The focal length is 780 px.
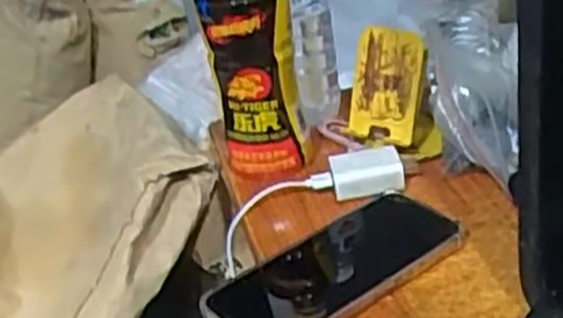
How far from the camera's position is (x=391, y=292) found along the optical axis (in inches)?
19.42

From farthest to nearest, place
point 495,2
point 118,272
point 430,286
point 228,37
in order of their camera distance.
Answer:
point 118,272, point 495,2, point 228,37, point 430,286

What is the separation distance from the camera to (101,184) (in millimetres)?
839

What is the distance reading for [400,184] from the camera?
22.66 inches

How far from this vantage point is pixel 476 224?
542mm

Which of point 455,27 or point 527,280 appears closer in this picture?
point 527,280

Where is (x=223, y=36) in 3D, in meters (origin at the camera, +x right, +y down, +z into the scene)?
(-0.040, -0.088, 0.582)

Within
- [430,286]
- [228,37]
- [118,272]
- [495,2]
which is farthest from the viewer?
[118,272]

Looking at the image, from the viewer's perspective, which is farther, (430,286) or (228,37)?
(228,37)

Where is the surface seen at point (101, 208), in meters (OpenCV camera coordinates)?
(-0.180, 0.051, 0.828)

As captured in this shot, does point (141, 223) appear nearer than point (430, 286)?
No

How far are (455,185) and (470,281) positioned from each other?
108 millimetres

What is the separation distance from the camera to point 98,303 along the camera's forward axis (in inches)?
29.18

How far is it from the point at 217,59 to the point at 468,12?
0.236m

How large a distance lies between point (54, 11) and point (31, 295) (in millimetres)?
669

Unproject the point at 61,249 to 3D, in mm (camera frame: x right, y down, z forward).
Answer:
(-216, 91, 820)

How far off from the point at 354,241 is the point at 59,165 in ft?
1.043

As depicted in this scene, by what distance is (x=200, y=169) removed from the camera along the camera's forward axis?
2.526 ft

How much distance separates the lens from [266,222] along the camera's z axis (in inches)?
23.81

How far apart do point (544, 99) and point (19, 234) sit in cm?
54.5

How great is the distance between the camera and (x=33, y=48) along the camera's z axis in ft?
4.525

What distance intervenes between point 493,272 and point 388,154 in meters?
0.141

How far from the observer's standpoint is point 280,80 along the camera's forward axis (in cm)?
60.0
